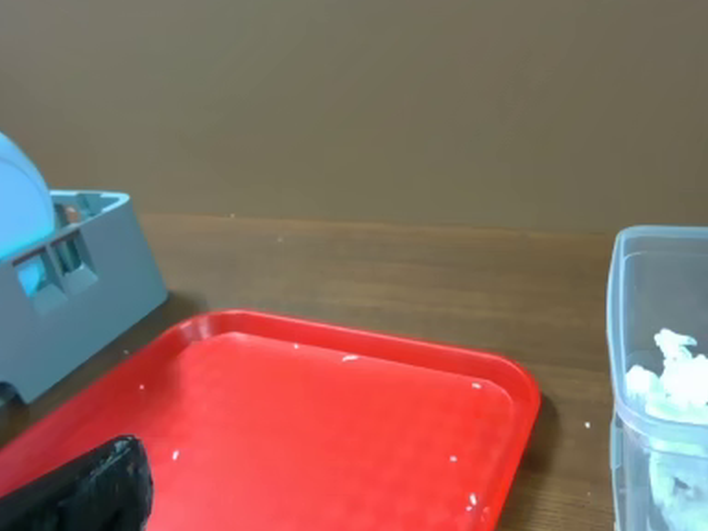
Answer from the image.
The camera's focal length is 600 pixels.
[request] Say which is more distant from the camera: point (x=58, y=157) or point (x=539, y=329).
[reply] Point (x=58, y=157)
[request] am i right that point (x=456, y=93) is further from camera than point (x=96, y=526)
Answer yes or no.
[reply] Yes
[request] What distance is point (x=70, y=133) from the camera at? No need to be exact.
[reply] 32 in
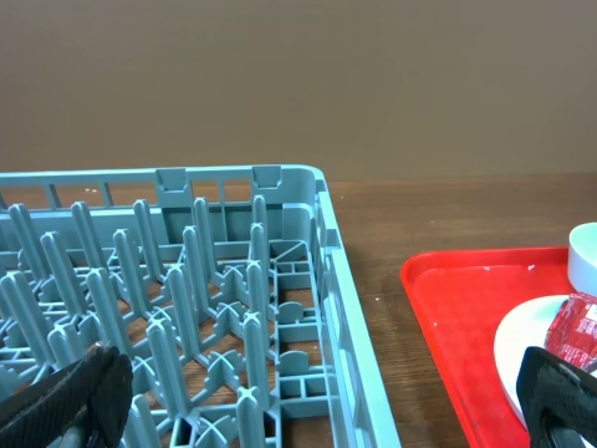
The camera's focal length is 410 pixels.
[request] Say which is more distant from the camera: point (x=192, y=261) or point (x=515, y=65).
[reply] Point (x=515, y=65)
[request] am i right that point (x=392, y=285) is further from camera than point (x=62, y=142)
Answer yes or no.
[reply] No
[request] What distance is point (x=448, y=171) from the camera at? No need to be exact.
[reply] 25 in
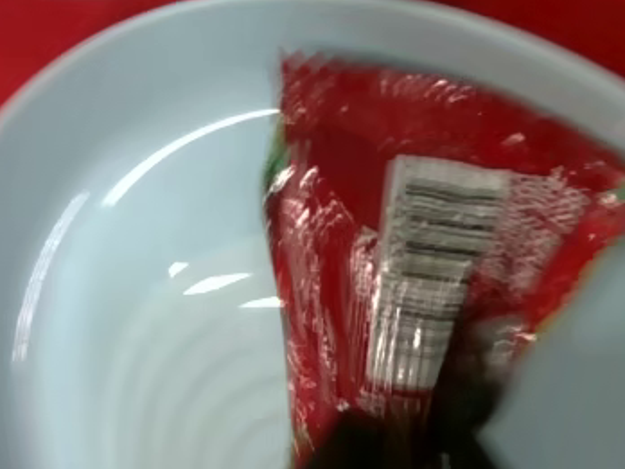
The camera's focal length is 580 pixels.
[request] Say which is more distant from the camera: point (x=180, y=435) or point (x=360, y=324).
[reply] Point (x=180, y=435)
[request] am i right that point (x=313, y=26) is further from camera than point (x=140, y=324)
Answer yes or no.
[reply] No
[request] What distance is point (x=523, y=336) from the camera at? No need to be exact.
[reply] 3 in
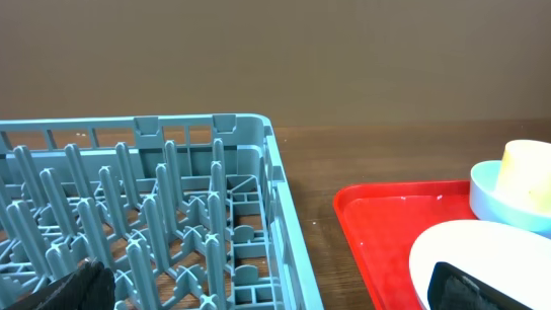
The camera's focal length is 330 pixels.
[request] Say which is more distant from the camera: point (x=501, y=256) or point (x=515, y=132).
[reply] Point (x=515, y=132)
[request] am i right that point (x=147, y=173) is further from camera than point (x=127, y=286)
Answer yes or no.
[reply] Yes
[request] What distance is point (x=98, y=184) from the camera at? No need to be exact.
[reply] 16 in
